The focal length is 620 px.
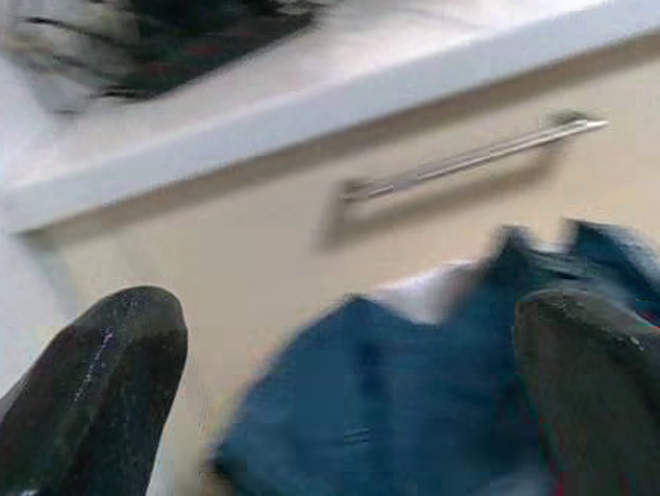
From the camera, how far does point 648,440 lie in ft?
0.229

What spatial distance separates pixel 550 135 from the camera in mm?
497

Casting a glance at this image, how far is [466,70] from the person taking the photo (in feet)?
1.518

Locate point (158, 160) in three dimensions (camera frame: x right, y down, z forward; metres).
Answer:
(-0.126, -0.065, 0.453)

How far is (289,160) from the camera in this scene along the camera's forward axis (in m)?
0.479

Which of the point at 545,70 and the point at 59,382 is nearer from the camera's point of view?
the point at 59,382

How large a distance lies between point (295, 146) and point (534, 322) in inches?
15.37

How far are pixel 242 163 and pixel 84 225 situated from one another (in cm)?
13.2

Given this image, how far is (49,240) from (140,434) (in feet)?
1.440

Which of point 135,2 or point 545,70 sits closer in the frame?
point 545,70

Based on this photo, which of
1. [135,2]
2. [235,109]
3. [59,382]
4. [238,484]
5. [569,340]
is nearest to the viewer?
[59,382]

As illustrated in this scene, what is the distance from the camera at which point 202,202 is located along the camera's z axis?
0.483m

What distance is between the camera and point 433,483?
0.321 m

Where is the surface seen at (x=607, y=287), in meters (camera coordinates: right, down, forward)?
(0.183, 0.026, 0.416)

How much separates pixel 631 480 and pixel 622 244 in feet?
1.303

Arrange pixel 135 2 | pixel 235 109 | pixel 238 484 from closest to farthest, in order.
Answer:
pixel 238 484 < pixel 235 109 < pixel 135 2

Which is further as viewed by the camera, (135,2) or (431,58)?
(135,2)

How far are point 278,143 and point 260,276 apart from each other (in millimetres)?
120

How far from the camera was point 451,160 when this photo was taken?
1.637 ft

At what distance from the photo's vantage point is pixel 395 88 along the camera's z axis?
0.459 metres

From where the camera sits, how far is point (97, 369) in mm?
69

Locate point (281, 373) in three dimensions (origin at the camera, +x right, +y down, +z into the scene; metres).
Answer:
(-0.029, 0.076, 0.373)
